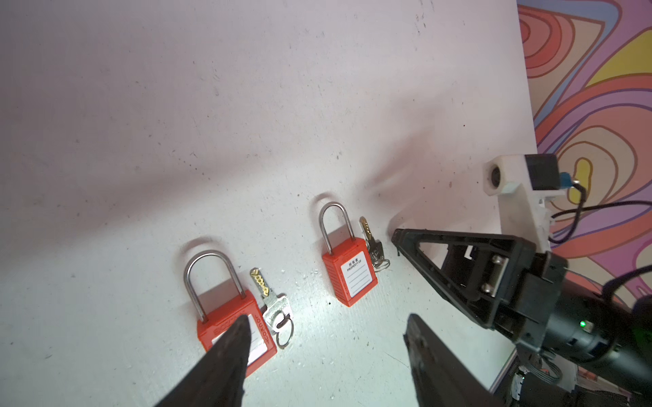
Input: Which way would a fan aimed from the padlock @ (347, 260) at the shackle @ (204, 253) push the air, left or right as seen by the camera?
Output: left
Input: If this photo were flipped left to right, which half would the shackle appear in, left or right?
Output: right
